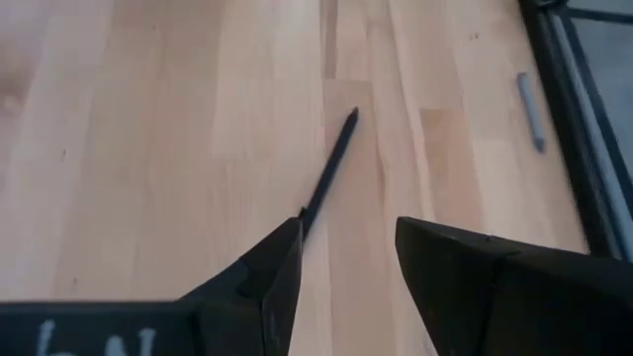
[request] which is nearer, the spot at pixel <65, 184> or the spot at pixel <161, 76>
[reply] the spot at pixel <65, 184>
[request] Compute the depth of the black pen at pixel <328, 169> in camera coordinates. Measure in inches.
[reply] approx. 10.8 in
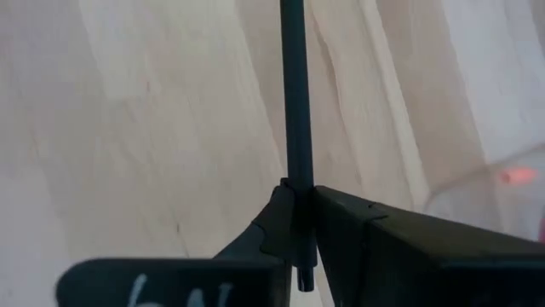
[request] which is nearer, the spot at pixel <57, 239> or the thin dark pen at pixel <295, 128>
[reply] the thin dark pen at pixel <295, 128>
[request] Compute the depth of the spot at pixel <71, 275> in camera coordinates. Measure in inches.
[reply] approx. 1.4 in
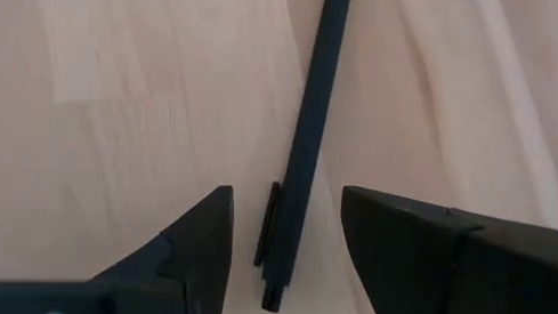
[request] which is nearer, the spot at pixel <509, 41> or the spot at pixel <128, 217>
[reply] the spot at pixel <128, 217>
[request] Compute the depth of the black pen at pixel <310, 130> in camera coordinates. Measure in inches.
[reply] approx. 5.7 in
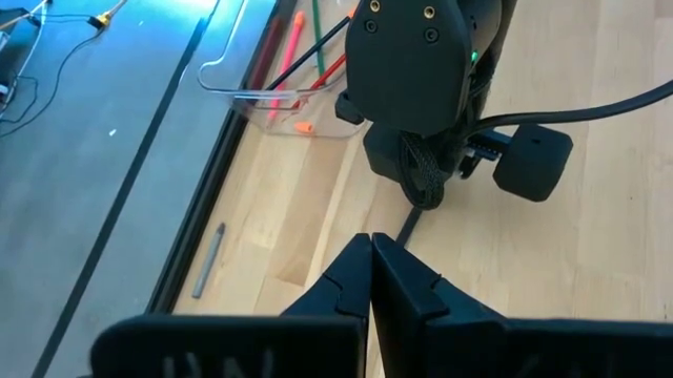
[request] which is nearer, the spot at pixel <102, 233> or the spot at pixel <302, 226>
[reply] the spot at pixel <302, 226>
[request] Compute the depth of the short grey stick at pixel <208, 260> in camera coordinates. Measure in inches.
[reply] approx. 15.4 in
